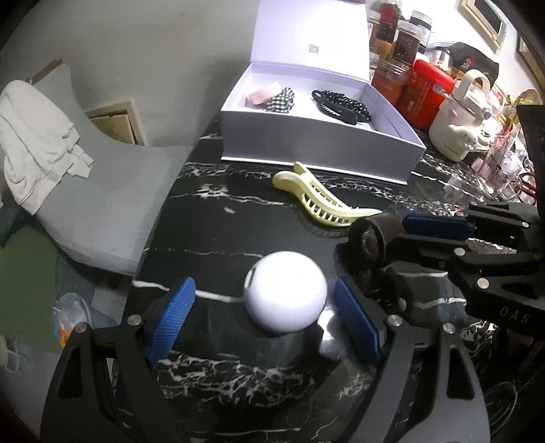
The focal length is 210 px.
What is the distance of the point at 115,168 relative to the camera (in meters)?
0.570

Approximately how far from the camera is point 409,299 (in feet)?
0.449

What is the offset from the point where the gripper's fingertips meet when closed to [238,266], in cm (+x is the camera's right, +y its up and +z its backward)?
(-2.0, 0.0, -1.9)

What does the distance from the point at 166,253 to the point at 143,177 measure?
55.0 cm

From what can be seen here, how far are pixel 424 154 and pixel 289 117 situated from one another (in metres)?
0.276

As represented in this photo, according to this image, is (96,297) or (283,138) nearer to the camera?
(283,138)

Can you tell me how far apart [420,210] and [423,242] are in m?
0.130

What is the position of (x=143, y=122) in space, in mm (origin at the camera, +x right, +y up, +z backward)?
(-474, 370, -647)

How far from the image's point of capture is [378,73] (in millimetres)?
323

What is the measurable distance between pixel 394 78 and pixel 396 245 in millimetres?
416

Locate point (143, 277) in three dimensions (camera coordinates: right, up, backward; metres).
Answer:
(-0.095, -0.045, -0.137)

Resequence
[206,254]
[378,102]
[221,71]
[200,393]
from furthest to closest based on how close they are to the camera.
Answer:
[221,71] > [378,102] > [206,254] > [200,393]

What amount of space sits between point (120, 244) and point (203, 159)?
16.00 inches

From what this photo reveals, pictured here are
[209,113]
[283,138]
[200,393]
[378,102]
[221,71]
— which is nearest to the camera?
[200,393]

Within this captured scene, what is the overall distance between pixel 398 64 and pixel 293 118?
0.370 m

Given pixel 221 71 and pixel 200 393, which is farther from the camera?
pixel 221 71

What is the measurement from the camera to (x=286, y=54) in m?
0.287

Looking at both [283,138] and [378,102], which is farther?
[378,102]

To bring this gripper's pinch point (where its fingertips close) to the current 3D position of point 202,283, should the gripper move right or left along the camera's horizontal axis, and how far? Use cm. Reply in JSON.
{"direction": "left", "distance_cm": 4.5}

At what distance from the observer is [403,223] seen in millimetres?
135

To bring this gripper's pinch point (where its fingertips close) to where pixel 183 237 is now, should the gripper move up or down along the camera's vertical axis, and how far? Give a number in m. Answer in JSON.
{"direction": "up", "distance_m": 0.020}

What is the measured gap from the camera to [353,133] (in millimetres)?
176

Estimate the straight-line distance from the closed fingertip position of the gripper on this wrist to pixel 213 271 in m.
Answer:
0.041

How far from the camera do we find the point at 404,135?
0.213 meters

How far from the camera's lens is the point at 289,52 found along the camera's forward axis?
28.6 centimetres

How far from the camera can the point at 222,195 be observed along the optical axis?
0.188 m

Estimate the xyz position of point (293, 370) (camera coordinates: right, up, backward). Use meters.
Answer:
(0.018, -0.098, -0.108)
